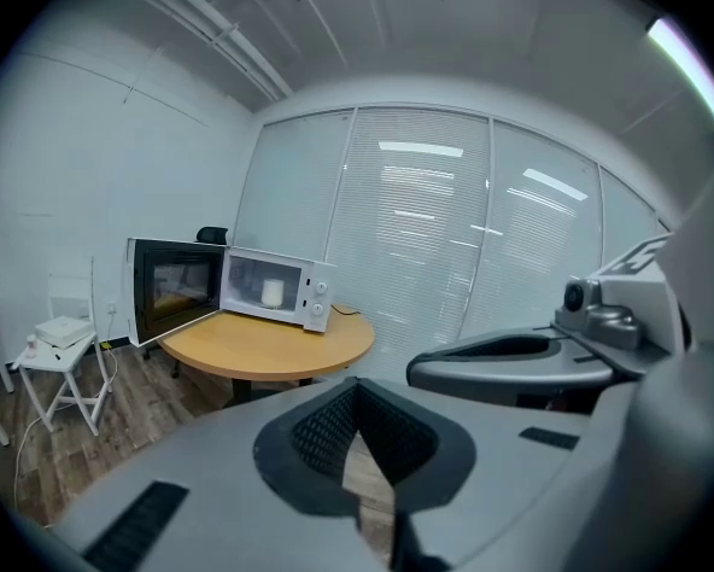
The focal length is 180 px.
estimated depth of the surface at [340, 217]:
134.2 cm
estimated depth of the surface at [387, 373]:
130.9 cm
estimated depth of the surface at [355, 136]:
126.1 cm
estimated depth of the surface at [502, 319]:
103.6 cm
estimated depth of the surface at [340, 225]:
134.5 cm
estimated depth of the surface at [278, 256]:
61.4 cm
